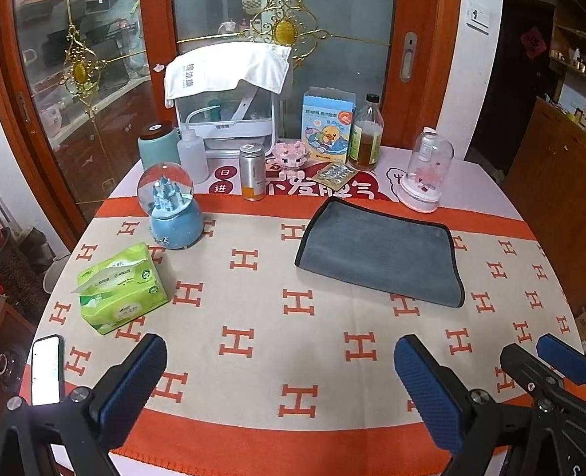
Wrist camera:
Q1. camera to the surface at x=232, y=142 distance pls
I need it in inches.
A1. 26.6 inches.

Q2. what is distance of the surface at x=371, y=261 to the camera
I need it in inches.
A2. 17.4 inches.

Q3. Is the surface at x=52, y=286 nearer than 70 inches to the camera or not? Yes or no?
A3. Yes.

Q4. Estimate the camera's range to the surface at x=497, y=153. I need it in inches.
A4. 90.3 inches.

Q5. Let me check the distance from the surface at x=364, y=181 to the surface at x=371, y=261. I need it in inches.
A5. 10.7 inches.

Q6. Measure the straight-line distance from the surface at x=263, y=141 to the surface at x=497, y=153. I need it in inches.
A6. 116.0 inches.

